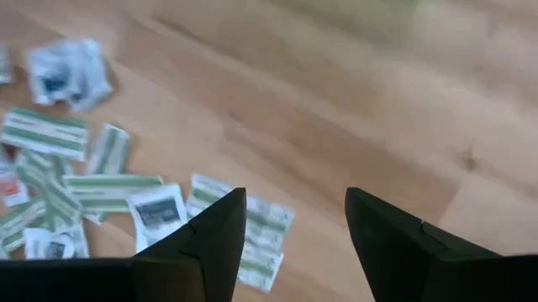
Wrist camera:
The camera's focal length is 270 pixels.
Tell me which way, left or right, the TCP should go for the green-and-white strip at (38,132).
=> Left.
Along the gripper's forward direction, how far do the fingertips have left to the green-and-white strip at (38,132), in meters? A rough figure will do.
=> 0.14 meters.
